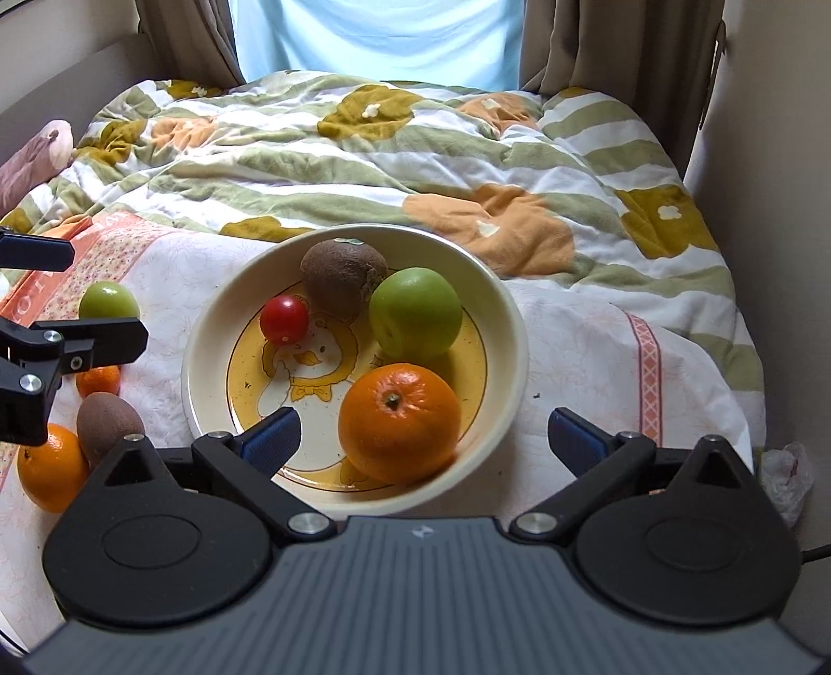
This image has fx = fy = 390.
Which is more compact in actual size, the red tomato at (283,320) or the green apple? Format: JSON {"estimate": "red tomato"}
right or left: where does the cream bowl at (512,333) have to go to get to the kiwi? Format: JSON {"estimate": "left"}
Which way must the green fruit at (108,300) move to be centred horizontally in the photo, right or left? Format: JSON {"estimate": "right"}
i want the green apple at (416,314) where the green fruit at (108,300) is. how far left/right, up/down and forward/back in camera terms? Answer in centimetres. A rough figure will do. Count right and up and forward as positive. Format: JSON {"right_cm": -23, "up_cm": 1, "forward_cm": 2}
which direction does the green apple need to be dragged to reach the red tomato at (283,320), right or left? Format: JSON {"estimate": "left"}
